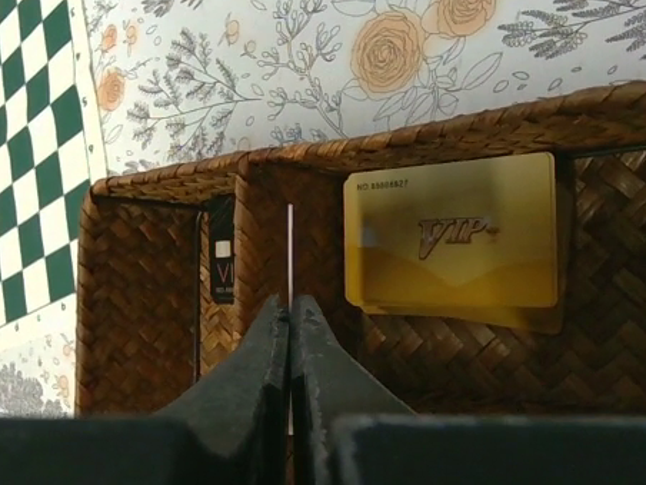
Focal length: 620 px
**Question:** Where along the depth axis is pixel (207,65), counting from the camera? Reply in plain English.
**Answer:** From the lens, pixel (207,65) is about 358 mm away.

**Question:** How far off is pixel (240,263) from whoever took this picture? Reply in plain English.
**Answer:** Measured from the camera, pixel (240,263) is 225 mm away.

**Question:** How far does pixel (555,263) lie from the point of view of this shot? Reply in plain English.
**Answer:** The distance from the camera to pixel (555,263) is 215 mm.

